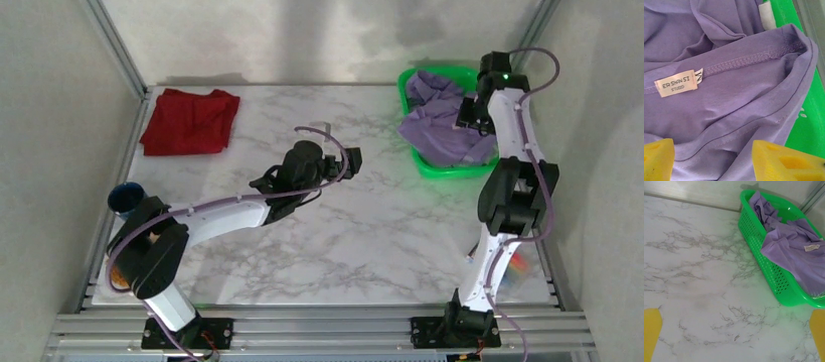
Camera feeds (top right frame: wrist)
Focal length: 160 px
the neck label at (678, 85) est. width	16 mm.
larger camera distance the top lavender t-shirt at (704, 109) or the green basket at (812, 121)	The green basket.
